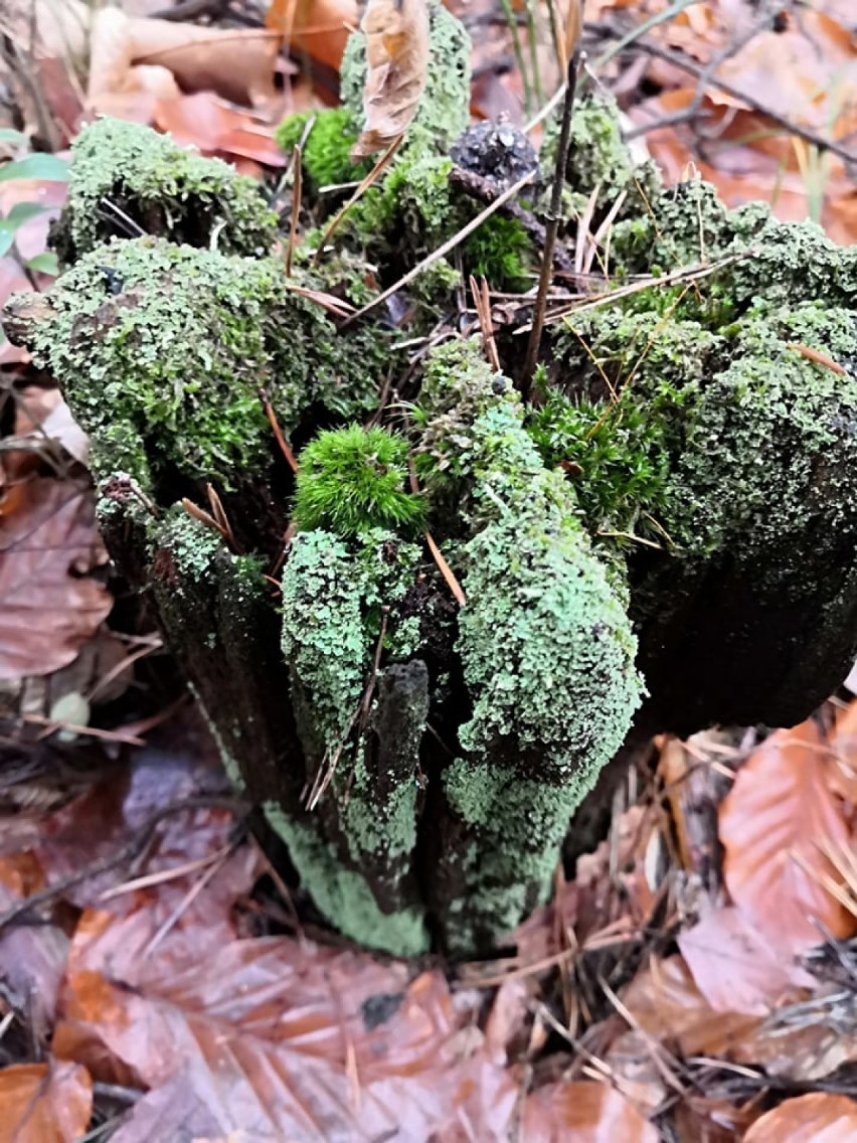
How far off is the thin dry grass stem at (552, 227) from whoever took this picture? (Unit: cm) 28.6 centimetres, roughly.
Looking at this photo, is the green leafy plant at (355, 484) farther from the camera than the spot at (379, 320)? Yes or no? no
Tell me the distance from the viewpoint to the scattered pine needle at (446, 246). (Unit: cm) 31.7 centimetres from the camera.
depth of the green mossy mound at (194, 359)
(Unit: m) I'd say 0.291 metres.
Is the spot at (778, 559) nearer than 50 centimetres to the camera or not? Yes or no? yes
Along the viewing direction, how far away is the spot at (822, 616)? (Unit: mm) I'd say 307 millimetres.
